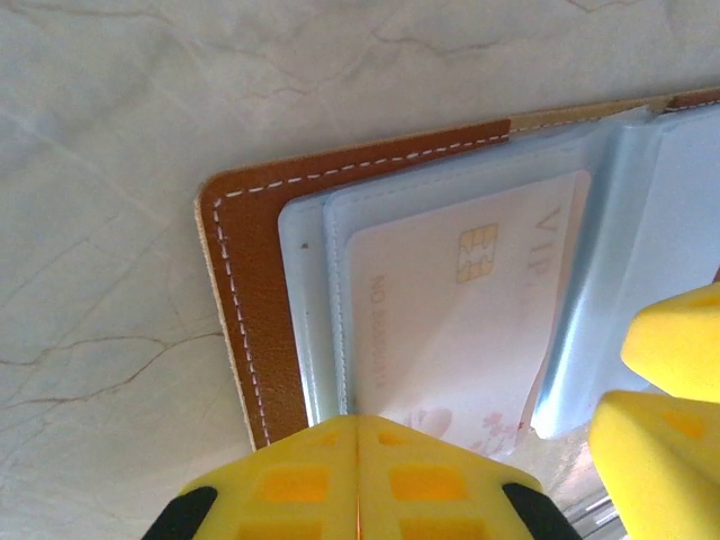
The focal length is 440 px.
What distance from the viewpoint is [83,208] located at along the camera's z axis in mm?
60

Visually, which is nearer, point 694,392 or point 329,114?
point 329,114

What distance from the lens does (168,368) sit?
0.078m

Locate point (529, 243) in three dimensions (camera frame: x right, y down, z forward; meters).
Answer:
(0.037, -0.006, 0.092)

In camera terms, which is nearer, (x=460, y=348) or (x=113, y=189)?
(x=113, y=189)

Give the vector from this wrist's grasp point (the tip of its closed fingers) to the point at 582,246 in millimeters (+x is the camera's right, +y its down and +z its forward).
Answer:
(53, -41, 12)

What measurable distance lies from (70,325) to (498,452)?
4.51 inches

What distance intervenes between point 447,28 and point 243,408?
7.7cm

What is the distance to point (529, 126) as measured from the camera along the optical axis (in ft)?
0.284

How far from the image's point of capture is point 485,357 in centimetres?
10.2

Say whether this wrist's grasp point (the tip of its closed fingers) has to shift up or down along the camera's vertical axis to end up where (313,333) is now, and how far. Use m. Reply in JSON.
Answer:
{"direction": "up", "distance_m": 0.024}

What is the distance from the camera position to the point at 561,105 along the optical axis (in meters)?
0.089

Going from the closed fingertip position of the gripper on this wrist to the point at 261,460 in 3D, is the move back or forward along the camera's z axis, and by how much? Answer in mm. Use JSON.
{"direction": "back", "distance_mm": 22}

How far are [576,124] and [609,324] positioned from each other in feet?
0.185

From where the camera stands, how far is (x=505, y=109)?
0.274ft

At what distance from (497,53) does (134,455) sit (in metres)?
0.100

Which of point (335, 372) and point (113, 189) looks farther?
point (335, 372)

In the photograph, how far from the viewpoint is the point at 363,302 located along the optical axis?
3.18 inches

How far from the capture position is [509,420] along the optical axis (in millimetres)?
122

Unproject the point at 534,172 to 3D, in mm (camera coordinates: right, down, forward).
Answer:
(35, -19, 85)

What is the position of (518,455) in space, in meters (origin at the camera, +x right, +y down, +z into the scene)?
(0.060, 0.066, 0.159)

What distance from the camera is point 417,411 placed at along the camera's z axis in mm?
100

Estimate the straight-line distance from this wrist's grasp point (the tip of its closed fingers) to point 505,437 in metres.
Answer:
0.055

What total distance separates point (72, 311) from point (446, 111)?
6.9 centimetres

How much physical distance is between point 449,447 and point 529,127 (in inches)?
2.45
